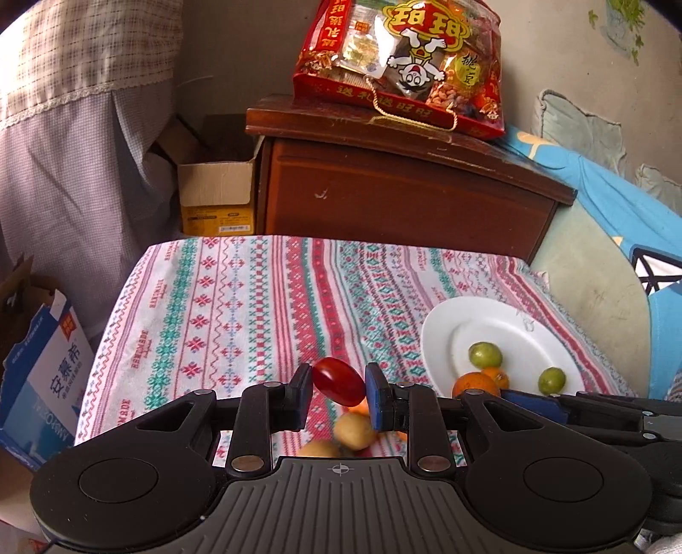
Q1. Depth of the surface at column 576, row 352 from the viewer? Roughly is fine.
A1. about 33 centimetres

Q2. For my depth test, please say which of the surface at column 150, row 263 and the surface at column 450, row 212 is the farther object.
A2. the surface at column 450, row 212

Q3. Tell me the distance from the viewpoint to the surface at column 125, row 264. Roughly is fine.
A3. about 41 centimetres

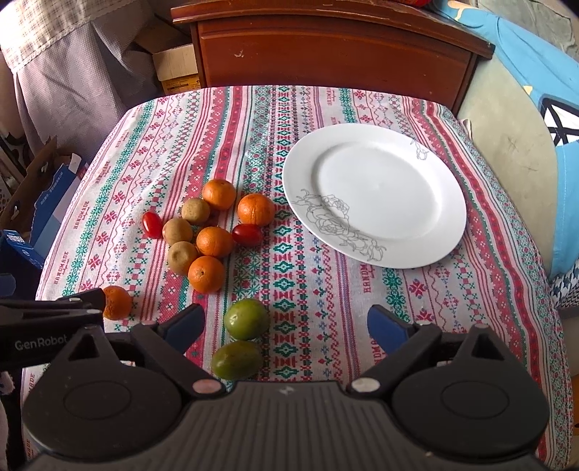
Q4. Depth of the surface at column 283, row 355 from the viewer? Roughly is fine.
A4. about 19 centimetres

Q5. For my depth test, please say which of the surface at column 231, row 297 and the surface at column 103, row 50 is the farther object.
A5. the surface at column 103, row 50

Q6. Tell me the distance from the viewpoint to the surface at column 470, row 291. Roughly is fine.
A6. about 21 centimetres

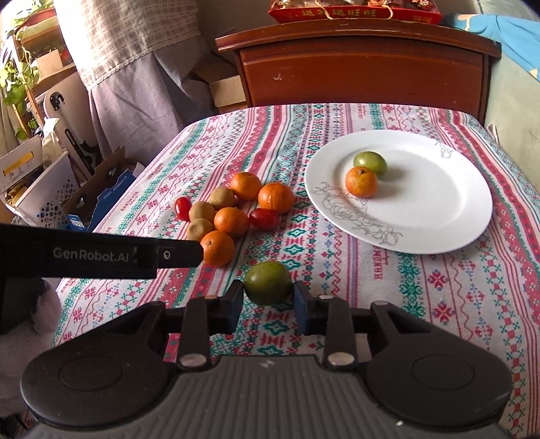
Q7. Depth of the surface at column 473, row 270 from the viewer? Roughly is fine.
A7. about 15 centimetres

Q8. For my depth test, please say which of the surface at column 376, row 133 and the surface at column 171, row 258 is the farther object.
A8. the surface at column 376, row 133

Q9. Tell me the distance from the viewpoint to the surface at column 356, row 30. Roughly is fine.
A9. about 27 centimetres

